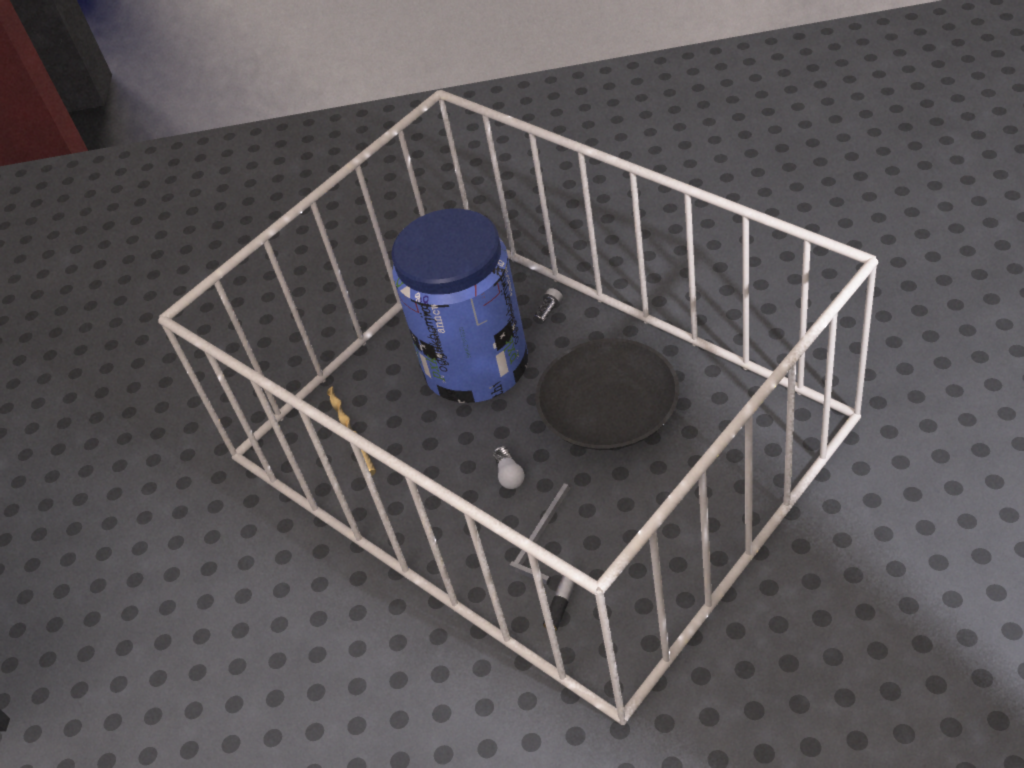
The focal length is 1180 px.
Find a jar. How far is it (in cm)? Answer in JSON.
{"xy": [460, 304], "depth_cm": 84.5}
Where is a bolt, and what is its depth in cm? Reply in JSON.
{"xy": [548, 304], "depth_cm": 97.5}
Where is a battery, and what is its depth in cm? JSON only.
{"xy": [560, 601], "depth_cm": 79.2}
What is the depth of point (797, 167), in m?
1.06
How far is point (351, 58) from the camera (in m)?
2.67
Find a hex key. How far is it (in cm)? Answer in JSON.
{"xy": [537, 534], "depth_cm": 83.6}
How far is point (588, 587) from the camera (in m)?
0.62
